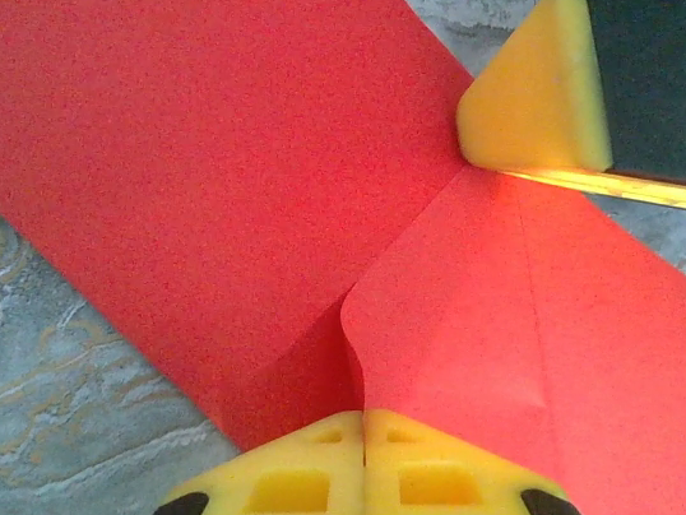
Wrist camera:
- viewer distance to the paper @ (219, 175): 0.098 m
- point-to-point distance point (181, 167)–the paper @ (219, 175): 0.007 m
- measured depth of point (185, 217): 0.094 m
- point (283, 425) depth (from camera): 0.092 m
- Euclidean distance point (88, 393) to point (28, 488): 0.016 m
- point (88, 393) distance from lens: 0.084 m
